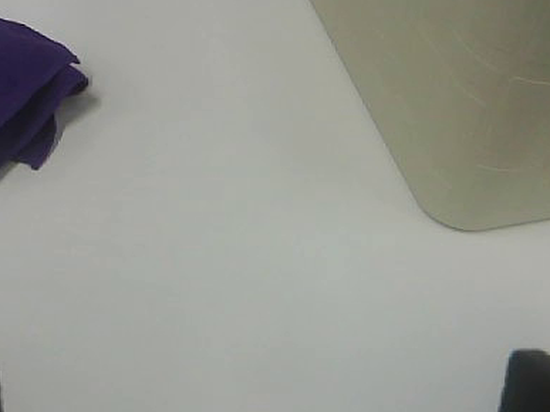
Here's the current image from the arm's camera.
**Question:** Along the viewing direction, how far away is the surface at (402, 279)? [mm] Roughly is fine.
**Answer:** About 423 millimetres.

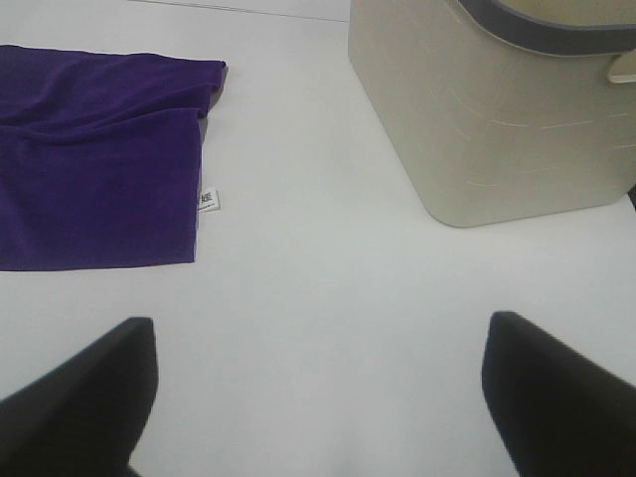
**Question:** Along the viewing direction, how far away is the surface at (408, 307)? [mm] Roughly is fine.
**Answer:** About 393 millimetres.

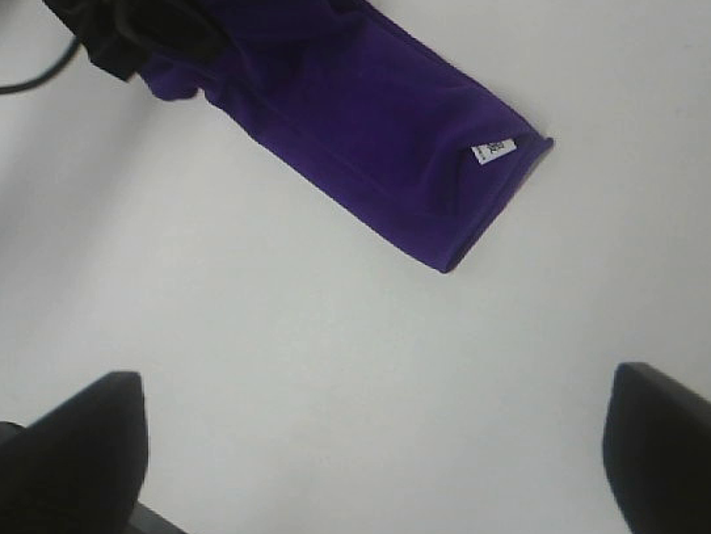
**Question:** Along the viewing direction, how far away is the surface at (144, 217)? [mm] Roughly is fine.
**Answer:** About 505 millimetres.

